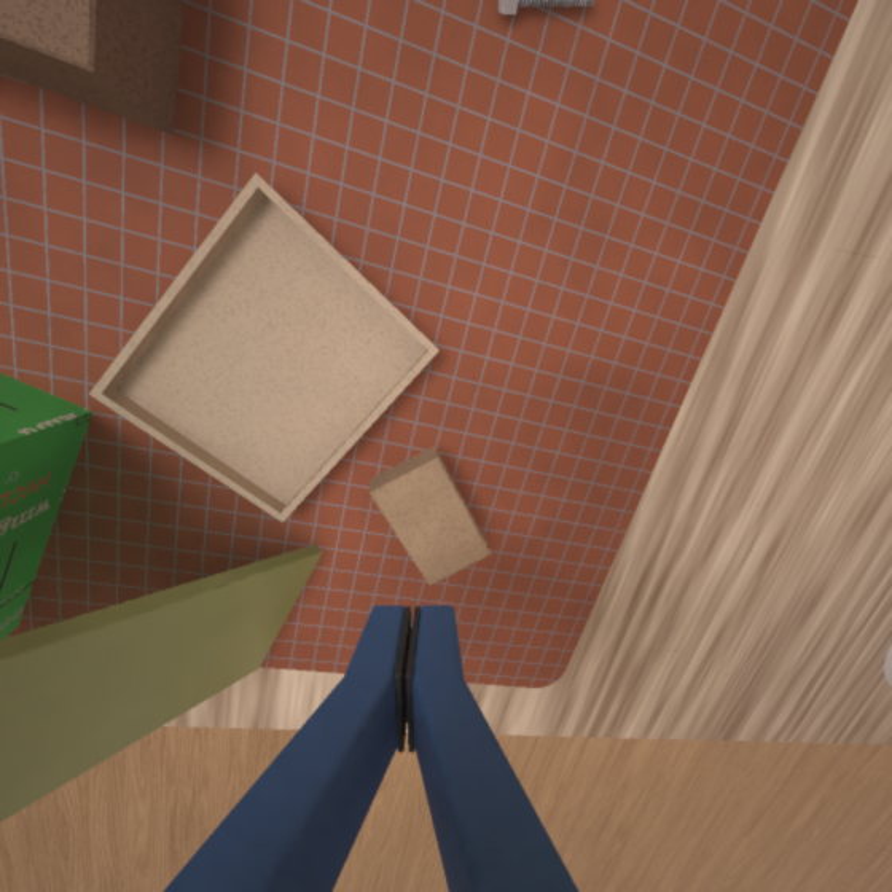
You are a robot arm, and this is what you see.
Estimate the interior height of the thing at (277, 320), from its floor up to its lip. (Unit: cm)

0.8 cm

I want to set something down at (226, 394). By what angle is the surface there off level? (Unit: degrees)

0 deg

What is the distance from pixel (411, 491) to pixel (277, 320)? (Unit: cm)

8.4 cm

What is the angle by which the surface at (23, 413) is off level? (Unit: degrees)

90 deg

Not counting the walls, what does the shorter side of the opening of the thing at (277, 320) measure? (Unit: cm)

7.6 cm

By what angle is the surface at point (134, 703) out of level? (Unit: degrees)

53 deg

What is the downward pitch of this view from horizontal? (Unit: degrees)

69 deg

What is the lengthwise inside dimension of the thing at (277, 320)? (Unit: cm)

9.1 cm

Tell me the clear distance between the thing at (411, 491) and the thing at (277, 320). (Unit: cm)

1.7 cm

